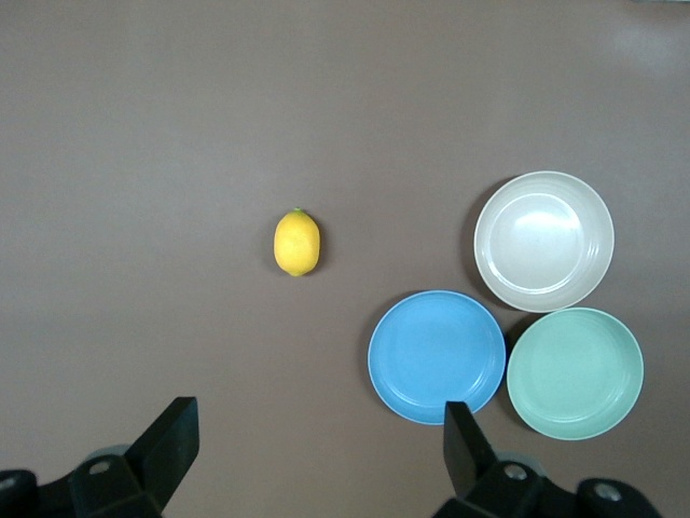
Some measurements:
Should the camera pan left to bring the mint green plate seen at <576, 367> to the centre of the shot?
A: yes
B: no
B

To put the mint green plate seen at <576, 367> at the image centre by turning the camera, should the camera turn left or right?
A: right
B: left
A

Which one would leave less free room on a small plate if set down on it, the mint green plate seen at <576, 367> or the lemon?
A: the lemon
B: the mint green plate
B

